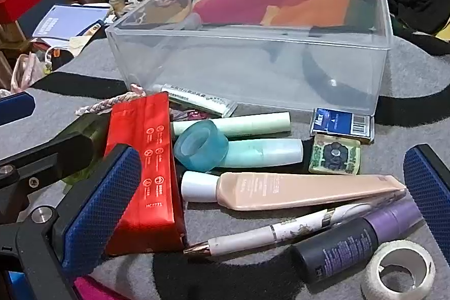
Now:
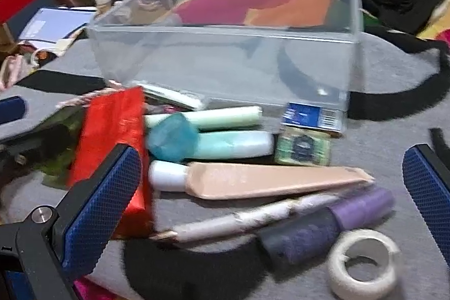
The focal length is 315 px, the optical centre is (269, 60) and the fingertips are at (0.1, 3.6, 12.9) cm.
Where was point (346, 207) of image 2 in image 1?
[380, 217]
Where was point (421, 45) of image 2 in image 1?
[445, 48]
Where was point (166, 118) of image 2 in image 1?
[193, 125]
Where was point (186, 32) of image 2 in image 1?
[208, 35]
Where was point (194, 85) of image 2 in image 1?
[219, 89]
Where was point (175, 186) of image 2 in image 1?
[206, 196]
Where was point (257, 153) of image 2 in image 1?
[289, 161]
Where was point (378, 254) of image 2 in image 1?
[411, 264]
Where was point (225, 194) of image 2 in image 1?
[257, 205]
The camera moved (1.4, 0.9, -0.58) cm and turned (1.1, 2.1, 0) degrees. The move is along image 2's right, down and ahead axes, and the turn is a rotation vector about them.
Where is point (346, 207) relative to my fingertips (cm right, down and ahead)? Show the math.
Same point in image 1: (380, 217)
Lens distortion: too large to triangulate
Depth by eye ≈ 16.0 cm
Right of the camera ≈ 4.3 cm
Down from the camera ≈ 8.3 cm
Offset = (right, down, depth) - fingertips = (4.3, 8.3, 16.0) - (0.1, 3.6, 12.9) = (4.2, 4.7, 3.1) cm
Is that point where the fingertips would close? no
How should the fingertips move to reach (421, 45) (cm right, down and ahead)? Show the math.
Same point in image 1: (445, 48)
Lens distortion: too large to triangulate
Depth by eye ≈ 32.0 cm
Right of the camera ≈ 16.8 cm
Down from the camera ≈ -1.6 cm
Offset = (right, down, depth) - fingertips = (16.8, -1.6, 32.0) - (0.1, 3.6, 12.9) = (16.7, -5.2, 19.1) cm
Is that point where the fingertips would close? no
